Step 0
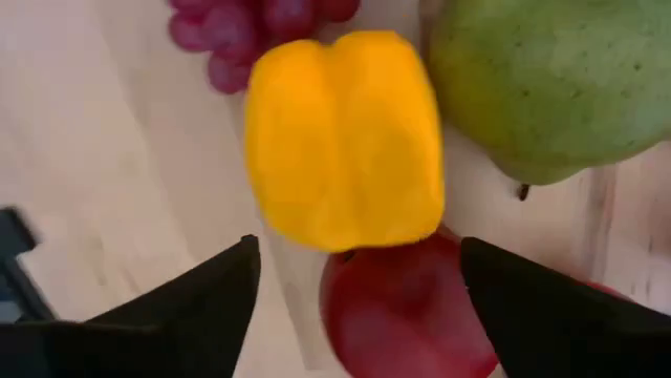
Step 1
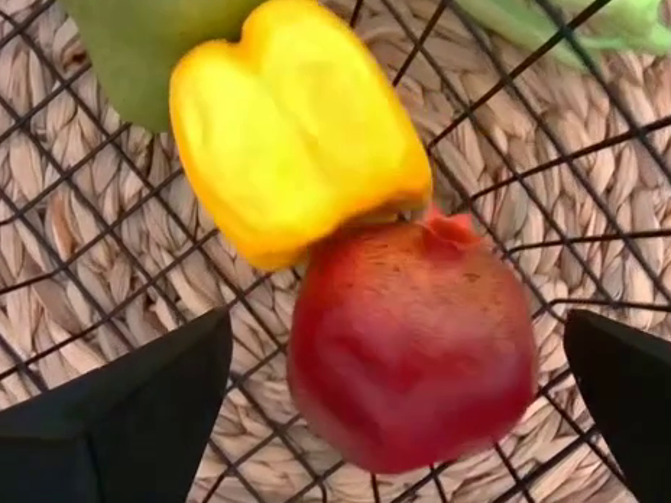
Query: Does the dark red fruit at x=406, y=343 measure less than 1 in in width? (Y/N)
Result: N
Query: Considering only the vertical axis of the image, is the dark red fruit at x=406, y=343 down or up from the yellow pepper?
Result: down
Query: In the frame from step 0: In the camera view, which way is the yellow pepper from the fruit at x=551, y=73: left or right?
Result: left
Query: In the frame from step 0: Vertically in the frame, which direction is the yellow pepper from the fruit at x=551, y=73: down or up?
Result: down
